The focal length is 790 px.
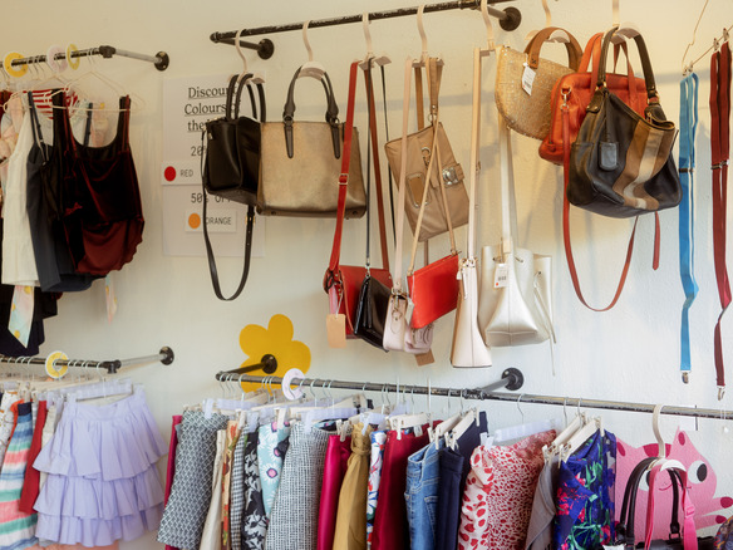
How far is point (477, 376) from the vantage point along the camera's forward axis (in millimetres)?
2507

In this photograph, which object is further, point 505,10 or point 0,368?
point 0,368

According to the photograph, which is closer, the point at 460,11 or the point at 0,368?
the point at 460,11

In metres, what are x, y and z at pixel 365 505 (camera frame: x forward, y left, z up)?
(2.13, 0.00, -0.62)

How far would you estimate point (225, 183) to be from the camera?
2391 mm

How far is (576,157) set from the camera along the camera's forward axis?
1837mm

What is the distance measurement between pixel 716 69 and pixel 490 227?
2.55 feet

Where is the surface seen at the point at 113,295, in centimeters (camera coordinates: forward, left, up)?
(310, 99, -8)

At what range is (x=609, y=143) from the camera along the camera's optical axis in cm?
183

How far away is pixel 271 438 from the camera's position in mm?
2224

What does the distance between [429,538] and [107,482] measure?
128 centimetres

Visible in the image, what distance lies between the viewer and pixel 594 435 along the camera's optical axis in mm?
2019

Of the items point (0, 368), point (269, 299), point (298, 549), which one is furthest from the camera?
point (0, 368)

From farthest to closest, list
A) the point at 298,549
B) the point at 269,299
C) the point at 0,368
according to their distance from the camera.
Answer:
the point at 0,368
the point at 269,299
the point at 298,549

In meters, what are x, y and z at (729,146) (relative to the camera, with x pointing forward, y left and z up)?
(2.14, -0.98, 0.35)

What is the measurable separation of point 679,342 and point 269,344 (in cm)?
139

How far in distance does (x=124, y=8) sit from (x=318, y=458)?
6.49ft

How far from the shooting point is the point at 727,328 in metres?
2.20

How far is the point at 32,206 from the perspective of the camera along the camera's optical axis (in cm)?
279

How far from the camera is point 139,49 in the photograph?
3089mm

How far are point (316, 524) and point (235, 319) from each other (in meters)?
0.97

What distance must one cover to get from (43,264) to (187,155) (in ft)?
2.14
